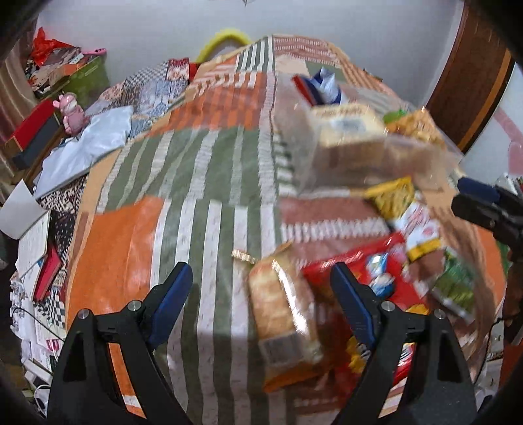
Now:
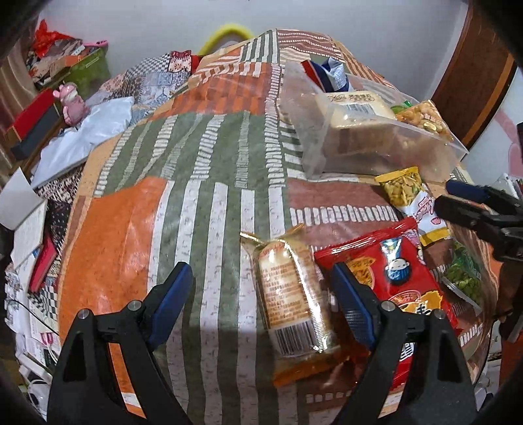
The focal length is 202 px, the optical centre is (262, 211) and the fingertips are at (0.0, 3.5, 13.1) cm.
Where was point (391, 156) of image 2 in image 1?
[382, 168]
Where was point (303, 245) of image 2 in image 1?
[292, 261]
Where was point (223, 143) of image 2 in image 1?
[218, 160]
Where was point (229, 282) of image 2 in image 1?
[223, 296]
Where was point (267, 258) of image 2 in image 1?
[257, 276]
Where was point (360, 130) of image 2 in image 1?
[349, 146]
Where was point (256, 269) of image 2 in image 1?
[247, 286]
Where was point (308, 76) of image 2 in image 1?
[299, 91]
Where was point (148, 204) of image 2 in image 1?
[147, 223]
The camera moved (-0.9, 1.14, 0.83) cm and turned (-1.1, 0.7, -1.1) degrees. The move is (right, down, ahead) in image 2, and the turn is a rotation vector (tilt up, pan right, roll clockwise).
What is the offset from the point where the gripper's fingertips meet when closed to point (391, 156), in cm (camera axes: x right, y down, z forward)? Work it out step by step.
Same point in image 1: (382, 168)
Lens distortion: too large to triangulate
Depth by eye ≈ 17.7 cm
Right of the camera ≈ 13.7 cm
Down from the camera ≈ -5.8 cm
Offset = (right, down, depth) − fingertips = (13.7, -5.8, 17.7) − (0.0, 3.5, 13.1) = (13.7, -9.3, 4.6) cm
Between the fingers? no
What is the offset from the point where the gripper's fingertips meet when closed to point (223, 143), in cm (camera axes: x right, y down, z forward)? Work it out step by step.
Same point in image 1: (218, 160)
Lens distortion: too large to triangulate
Depth by eye ≈ 20.3 cm
Right of the camera ≈ -4.1 cm
Down from the camera ≈ -7.2 cm
Offset = (right, down, depth) − fingertips = (-4.1, -7.2, 20.3) − (0.0, 3.5, 13.1) = (-4.1, -10.7, 7.2) cm
Between the fingers? no
